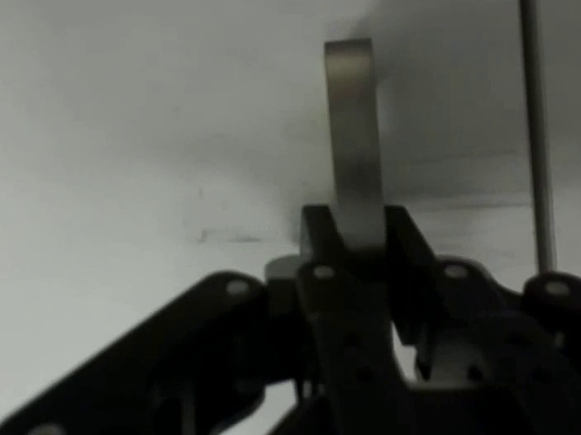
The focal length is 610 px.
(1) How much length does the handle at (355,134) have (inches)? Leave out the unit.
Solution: 2.0
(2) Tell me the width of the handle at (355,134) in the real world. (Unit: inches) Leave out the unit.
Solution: 0.5
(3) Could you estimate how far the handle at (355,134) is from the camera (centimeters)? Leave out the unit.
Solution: 14.9
